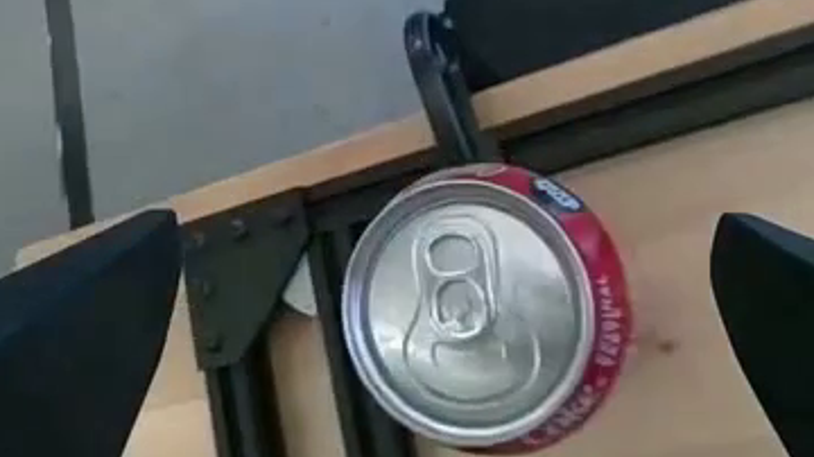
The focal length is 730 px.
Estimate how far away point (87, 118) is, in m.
1.491
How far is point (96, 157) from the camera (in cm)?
146.3
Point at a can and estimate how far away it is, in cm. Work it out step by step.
Pixel: (487, 292)
Endpoints: (342, 309), (629, 309)
Span in the image = 629 - 342 = 287 px
Real span ≈ 6.0 cm
Distance from the camera = focal length × real span / span in the image = 730 × 6.0 / 287 = 15.3 cm
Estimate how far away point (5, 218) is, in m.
1.543
